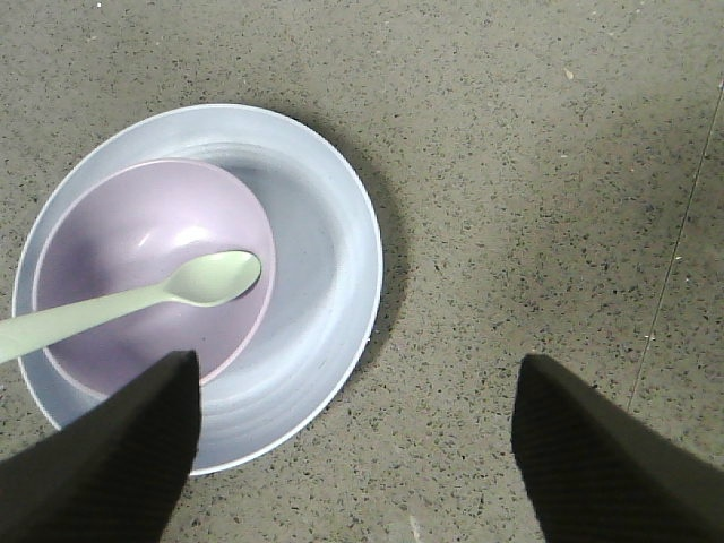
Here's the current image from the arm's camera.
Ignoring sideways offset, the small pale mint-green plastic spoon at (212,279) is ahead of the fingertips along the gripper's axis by 7.9 in.
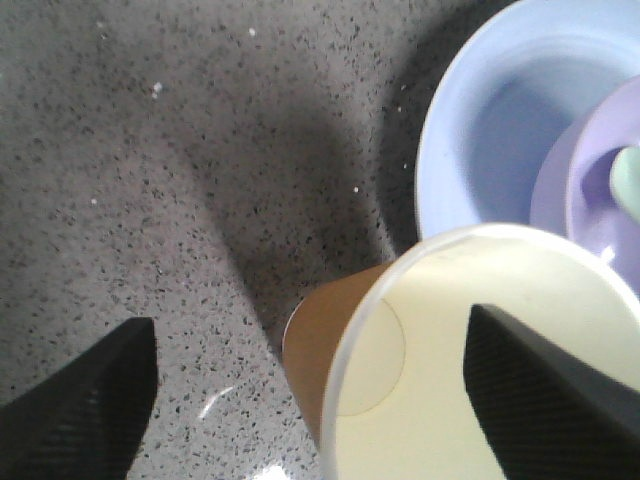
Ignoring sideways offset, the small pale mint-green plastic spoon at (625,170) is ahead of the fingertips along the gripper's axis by 5.7 in.
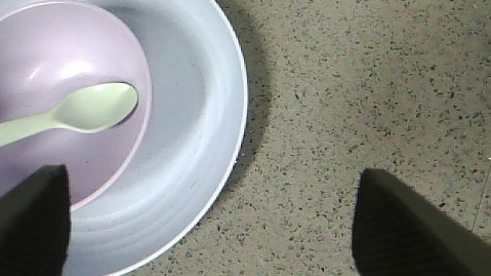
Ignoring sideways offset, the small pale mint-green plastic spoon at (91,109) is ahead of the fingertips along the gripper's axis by 7.9 in.
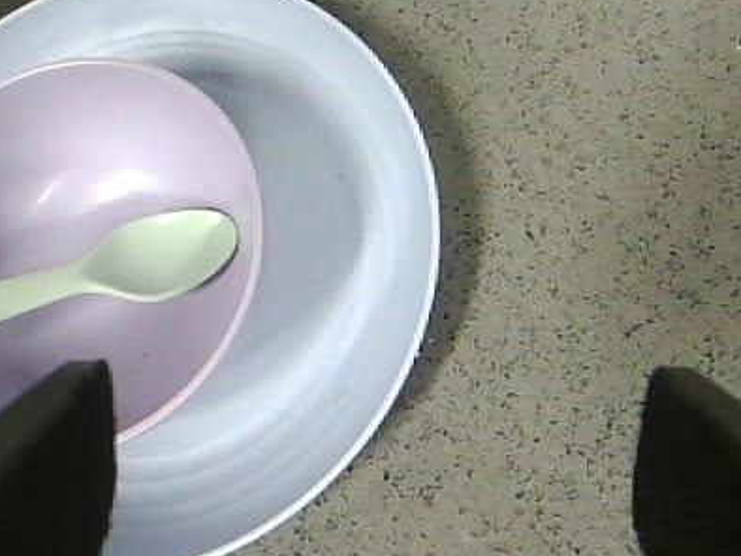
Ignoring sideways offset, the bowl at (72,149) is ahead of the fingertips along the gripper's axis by 9.2 in.
